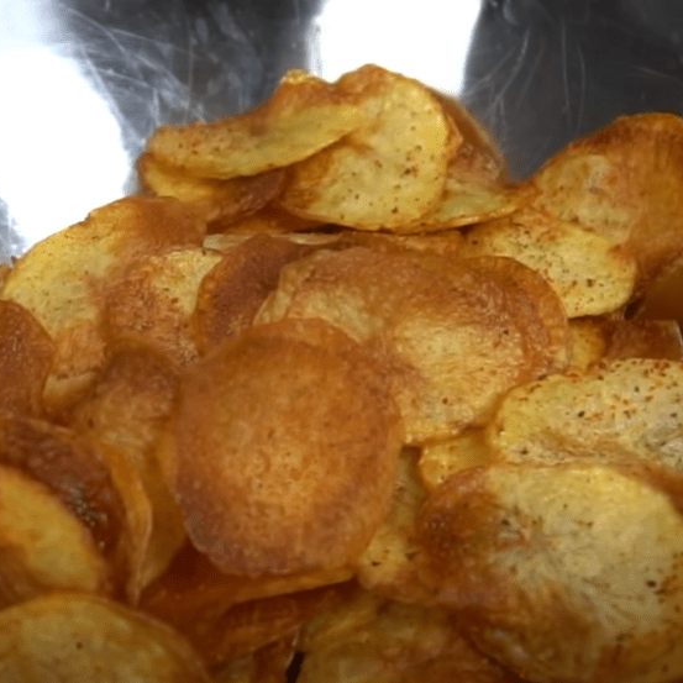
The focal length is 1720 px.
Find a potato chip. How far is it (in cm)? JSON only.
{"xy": [666, 435], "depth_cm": 32.4}
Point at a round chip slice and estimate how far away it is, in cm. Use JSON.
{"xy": [284, 450], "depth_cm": 31.4}
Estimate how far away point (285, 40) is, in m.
0.421
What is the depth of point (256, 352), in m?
0.321
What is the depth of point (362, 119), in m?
0.374
